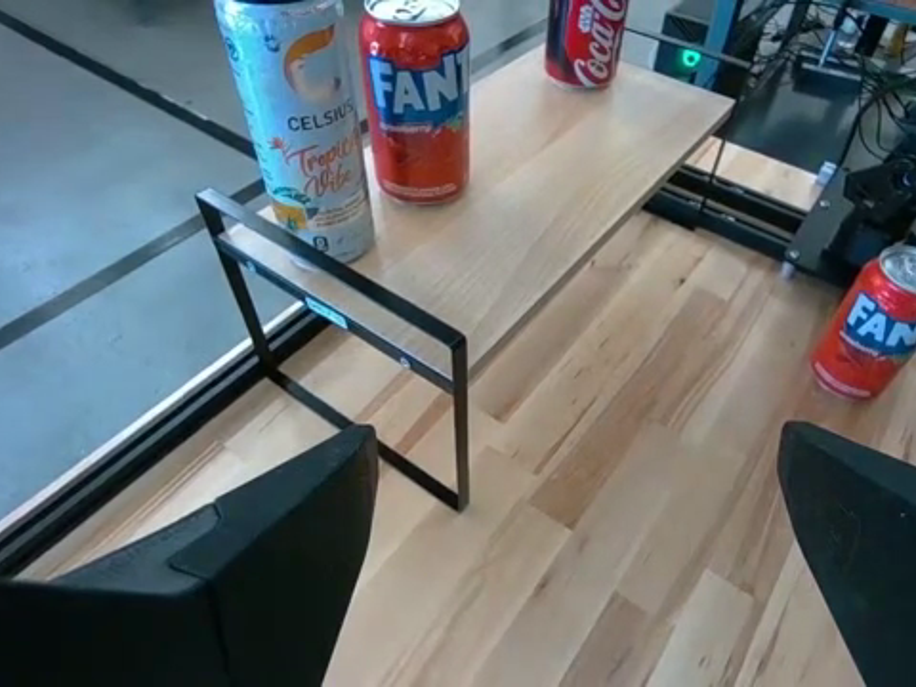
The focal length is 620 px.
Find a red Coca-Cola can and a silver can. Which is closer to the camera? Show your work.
Red Coca-Cola can: at (588, 48), depth ≈ 51.2 cm
Silver can: at (283, 41), depth ≈ 27.6 cm
Compare the depths: 27.6 < 51.2
Closer to the camera: silver can
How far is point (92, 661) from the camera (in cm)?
4.7
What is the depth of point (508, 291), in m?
0.378
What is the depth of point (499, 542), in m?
0.426
